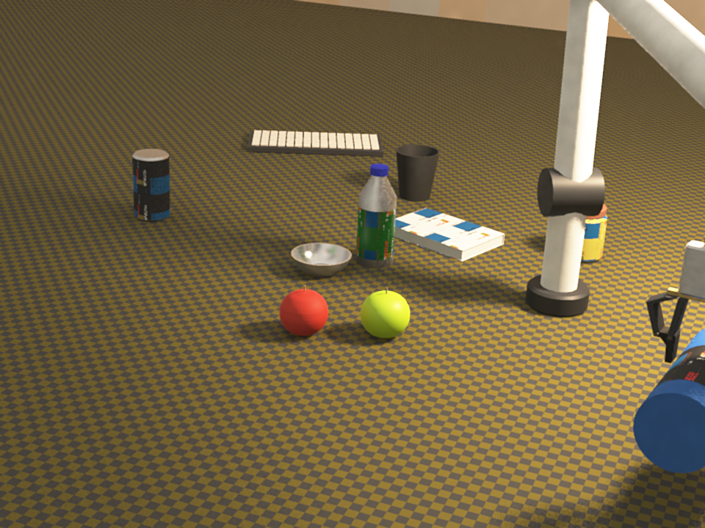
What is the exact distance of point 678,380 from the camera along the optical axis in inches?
46.00

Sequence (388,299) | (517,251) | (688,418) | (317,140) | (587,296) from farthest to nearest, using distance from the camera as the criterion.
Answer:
1. (317,140)
2. (517,251)
3. (587,296)
4. (388,299)
5. (688,418)

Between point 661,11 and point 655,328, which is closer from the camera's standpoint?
point 655,328

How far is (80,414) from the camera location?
1403 mm

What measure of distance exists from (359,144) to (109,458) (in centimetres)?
132.6

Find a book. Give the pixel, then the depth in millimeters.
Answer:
[446, 234], 1996 millimeters

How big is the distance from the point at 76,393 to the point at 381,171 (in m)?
0.65

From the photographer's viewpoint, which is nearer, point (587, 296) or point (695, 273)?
point (695, 273)

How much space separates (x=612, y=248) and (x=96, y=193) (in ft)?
3.23

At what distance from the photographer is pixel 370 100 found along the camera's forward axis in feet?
9.70

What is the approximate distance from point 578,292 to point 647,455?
0.60 meters

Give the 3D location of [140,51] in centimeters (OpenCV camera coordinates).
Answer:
(-64.1, -64.3, 338.1)

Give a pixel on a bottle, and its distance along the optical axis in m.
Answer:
(376, 220), 1.854 m

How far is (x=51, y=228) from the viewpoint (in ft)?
6.53

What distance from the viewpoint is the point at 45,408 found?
141.2cm

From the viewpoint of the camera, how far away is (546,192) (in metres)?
1.70

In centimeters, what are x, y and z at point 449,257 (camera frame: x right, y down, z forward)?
(17.0, -1.2, 195.1)

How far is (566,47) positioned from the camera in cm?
163.4

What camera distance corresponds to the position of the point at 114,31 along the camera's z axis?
3652mm
